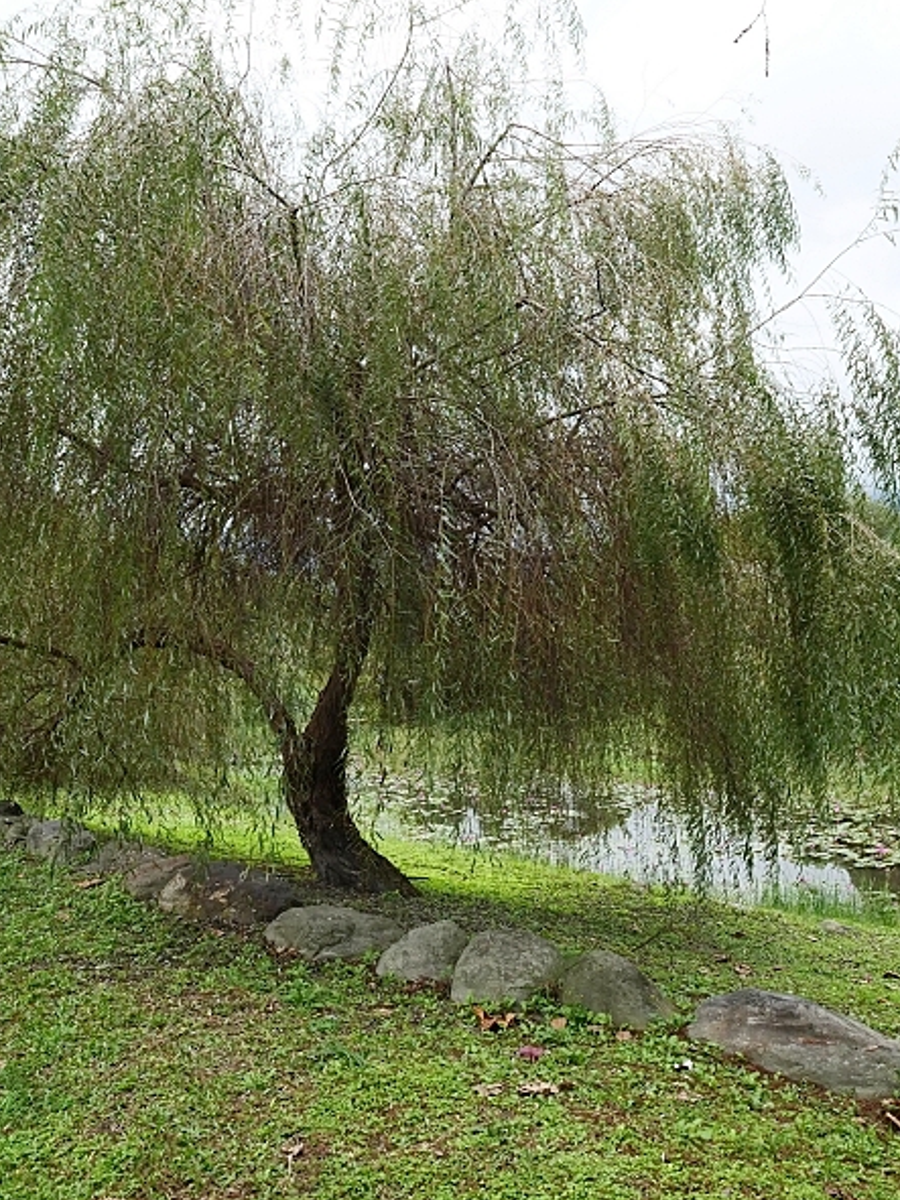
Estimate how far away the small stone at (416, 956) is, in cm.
479.7
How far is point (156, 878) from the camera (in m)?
6.137
